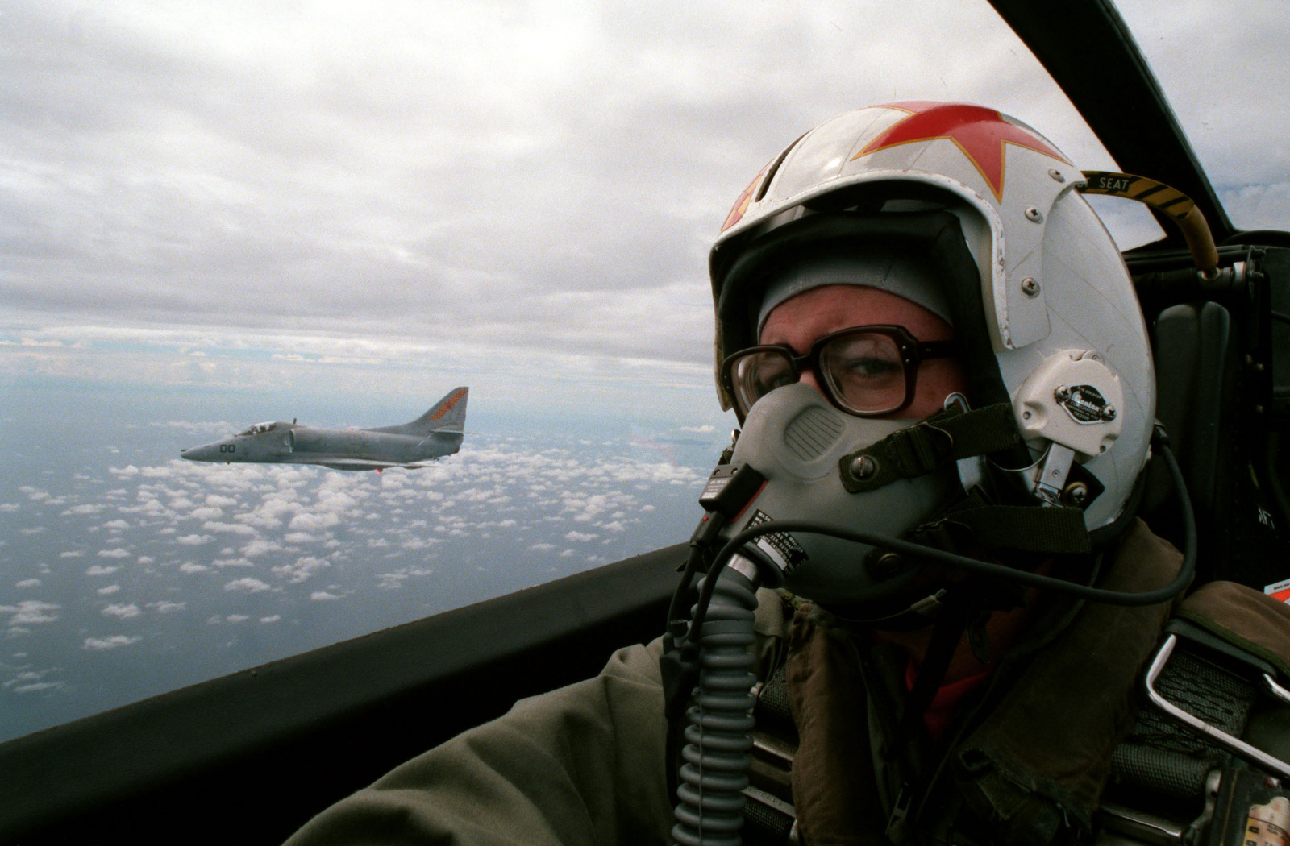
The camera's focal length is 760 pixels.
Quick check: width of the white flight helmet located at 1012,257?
Around 24 centimeters.
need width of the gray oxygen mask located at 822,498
Around 12 centimeters.
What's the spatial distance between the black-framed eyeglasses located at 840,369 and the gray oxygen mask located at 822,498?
Around 9 centimeters.
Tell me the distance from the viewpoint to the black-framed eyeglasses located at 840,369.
Around 46 centimeters.
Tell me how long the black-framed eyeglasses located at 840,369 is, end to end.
Around 14 centimeters.
